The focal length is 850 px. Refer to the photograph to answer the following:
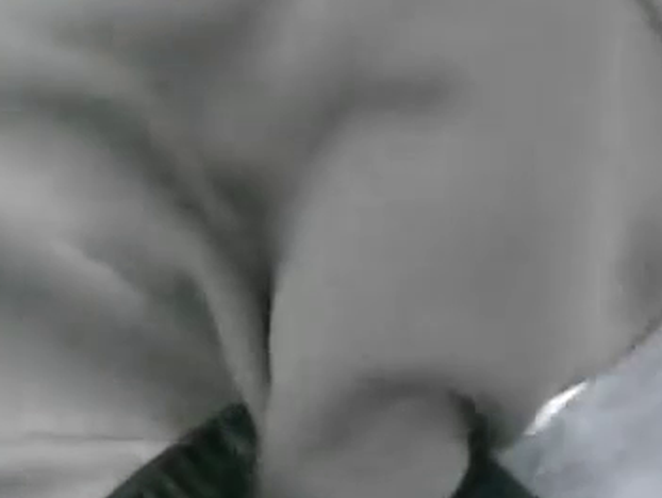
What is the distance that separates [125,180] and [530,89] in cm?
5.5

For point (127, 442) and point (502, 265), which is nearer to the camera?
point (502, 265)

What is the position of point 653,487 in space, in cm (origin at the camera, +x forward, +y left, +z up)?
(11.9, -4.6, -3.4)

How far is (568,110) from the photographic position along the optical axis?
105mm

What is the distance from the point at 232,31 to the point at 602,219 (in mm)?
53

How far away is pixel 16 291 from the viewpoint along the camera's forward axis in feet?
0.41

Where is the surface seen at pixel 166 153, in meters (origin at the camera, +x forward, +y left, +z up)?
(0.117, 0.022, 0.013)

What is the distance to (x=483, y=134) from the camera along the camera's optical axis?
4.19 inches

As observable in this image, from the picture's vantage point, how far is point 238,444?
11.9 cm

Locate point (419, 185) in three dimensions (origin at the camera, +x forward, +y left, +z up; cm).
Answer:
(10.8, -1.1, 0.8)

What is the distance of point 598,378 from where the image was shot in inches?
4.44

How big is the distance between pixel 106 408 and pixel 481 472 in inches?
2.20

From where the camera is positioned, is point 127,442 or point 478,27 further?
point 127,442

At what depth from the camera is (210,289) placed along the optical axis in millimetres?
118

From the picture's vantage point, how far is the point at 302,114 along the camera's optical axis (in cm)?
11.2

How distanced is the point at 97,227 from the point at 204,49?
0.093ft

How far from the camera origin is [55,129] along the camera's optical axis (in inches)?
4.66

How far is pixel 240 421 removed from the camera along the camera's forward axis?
4.83 inches
